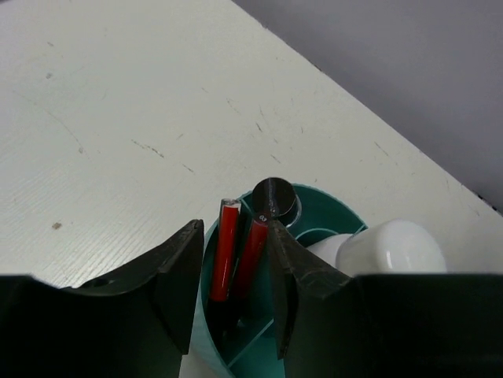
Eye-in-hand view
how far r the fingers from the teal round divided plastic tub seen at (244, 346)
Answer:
Around 7.9 centimeters.
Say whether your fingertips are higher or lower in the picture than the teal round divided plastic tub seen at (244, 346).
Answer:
Higher.
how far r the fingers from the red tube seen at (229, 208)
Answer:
Around 4.5 centimeters.
